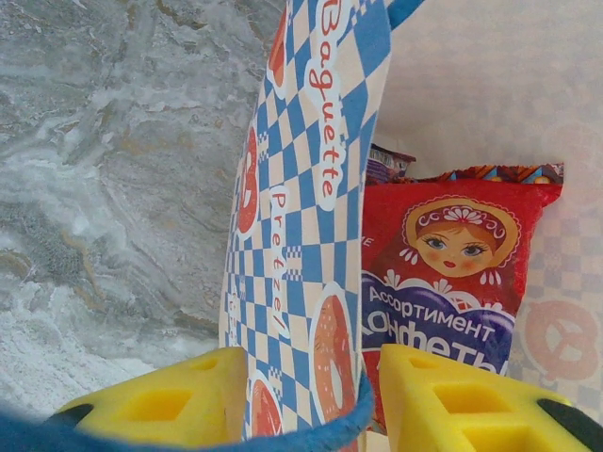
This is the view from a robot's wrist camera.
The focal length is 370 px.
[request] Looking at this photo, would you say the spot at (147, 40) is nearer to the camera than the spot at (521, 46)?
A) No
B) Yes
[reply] A)
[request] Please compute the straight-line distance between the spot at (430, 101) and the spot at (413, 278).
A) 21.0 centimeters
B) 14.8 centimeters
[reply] B)
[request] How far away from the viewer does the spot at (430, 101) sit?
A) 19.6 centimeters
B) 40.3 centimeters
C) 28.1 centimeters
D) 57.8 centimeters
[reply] C)
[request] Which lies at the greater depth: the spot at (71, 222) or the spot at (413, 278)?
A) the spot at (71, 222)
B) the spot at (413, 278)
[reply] A)
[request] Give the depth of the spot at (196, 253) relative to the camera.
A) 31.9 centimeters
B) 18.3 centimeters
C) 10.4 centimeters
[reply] A)
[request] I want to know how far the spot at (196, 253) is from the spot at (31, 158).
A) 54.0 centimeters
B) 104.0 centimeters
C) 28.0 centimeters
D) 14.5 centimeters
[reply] D)
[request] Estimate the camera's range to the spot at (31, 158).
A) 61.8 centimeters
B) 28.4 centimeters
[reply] B)
